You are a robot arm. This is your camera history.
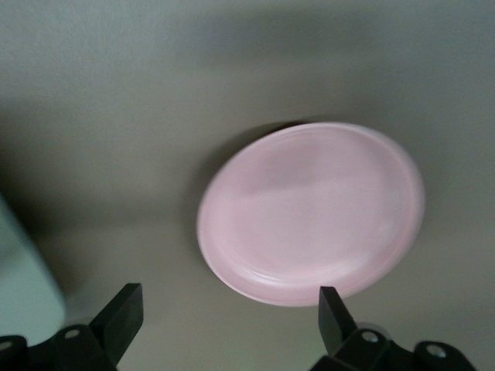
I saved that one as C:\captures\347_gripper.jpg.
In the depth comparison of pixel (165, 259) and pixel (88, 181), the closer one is pixel (88, 181).
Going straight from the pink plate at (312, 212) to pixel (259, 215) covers 51 mm.
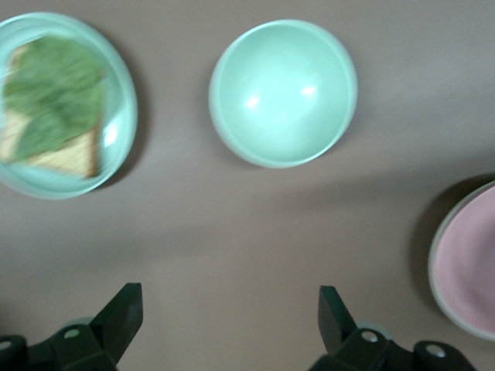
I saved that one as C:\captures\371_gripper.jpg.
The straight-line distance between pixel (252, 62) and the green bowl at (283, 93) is 47 mm.
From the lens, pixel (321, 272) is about 374 mm away.
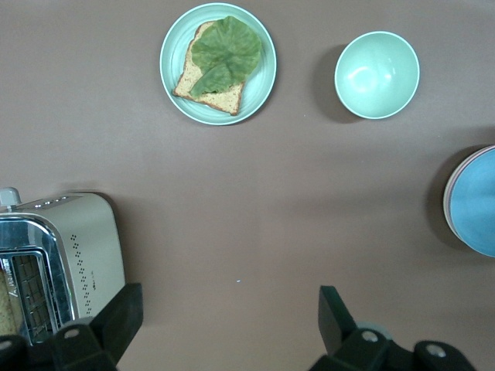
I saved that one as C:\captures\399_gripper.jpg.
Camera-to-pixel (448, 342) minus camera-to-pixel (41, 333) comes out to 157 mm.
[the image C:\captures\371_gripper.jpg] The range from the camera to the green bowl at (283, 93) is 328 mm.
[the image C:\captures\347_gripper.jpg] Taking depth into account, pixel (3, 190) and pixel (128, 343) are 204 mm apart.
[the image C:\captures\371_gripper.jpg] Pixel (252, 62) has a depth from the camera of 309 mm.
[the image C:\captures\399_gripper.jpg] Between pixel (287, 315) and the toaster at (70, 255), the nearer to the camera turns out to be the toaster at (70, 255).
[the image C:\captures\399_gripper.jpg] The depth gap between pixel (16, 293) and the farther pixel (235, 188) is 141 mm.
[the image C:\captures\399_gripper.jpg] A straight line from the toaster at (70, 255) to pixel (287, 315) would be 414 mm long.
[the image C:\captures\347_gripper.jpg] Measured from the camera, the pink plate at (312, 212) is 290 mm away.
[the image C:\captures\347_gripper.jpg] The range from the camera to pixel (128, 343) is 137 mm.
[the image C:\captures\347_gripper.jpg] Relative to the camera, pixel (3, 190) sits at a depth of 252 mm.
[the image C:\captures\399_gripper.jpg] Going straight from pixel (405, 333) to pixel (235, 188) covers 461 mm.
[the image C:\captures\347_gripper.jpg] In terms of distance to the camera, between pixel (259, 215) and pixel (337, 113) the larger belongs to pixel (259, 215).
